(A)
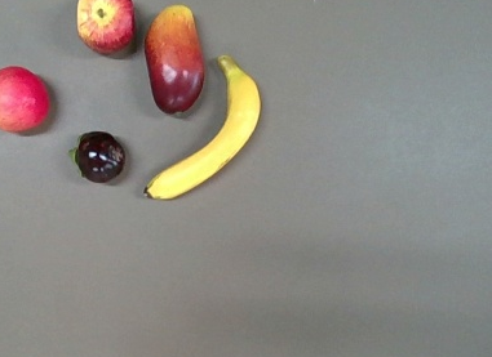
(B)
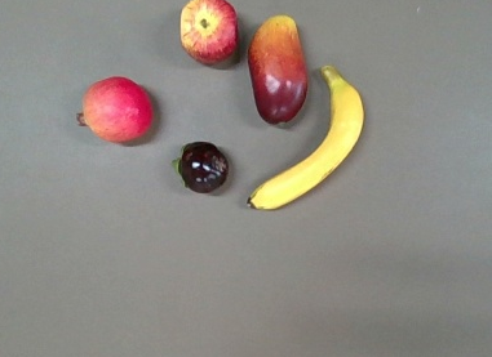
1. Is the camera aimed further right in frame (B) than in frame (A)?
no
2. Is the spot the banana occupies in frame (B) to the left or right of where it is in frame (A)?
right
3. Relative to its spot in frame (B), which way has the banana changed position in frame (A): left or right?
left
